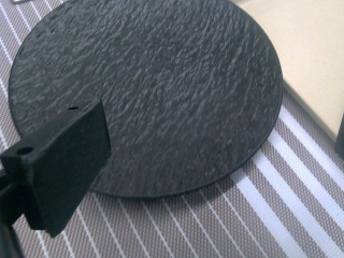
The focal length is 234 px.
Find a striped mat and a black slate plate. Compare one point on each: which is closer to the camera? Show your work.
Striped mat: pixel (281, 215), depth ≈ 16.9 cm
Black slate plate: pixel (146, 90), depth ≈ 19.1 cm
Compare the depths: 16.9 < 19.1
Closer to the camera: striped mat
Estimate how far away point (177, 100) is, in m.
0.189
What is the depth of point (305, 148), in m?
0.195
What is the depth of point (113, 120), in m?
0.176
